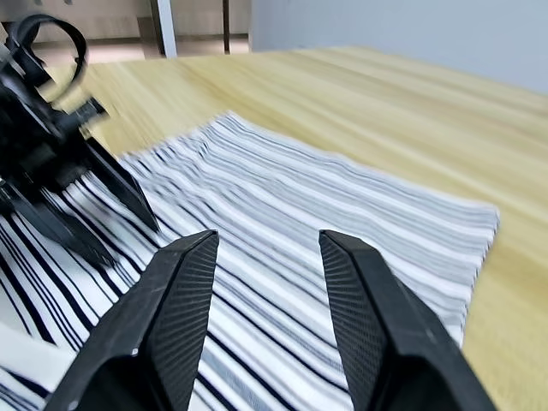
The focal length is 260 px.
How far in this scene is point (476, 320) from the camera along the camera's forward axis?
0.154m

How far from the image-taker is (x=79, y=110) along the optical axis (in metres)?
0.180

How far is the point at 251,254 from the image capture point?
0.182 m

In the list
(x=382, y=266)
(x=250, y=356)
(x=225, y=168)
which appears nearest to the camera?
(x=382, y=266)

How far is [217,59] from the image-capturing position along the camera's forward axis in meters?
0.613

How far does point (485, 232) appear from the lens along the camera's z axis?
21.3cm

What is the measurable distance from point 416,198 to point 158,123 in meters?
0.313

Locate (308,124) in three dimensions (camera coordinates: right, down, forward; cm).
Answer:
(4.9, -13.3, 36.2)

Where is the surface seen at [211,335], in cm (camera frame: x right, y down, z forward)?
(-3.3, 6.1, 13.9)

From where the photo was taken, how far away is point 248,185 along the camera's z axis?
24.6 cm

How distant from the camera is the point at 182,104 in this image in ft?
1.273

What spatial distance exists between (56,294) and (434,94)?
2.056 feet

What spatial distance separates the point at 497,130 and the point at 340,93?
0.247m

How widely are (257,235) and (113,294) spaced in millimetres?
99

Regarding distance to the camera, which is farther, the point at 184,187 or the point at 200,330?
the point at 184,187

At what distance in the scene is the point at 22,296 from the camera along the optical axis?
0.494 ft

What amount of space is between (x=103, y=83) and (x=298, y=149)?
37.1 cm

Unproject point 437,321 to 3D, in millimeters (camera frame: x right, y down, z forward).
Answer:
(36, 22, 57)

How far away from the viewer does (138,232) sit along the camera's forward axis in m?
0.191

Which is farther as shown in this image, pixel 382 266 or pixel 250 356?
pixel 250 356

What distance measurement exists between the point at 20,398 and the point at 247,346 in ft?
0.340

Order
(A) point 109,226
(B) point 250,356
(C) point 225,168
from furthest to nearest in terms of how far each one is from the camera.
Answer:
(C) point 225,168
(A) point 109,226
(B) point 250,356

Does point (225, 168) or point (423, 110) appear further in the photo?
point (423, 110)
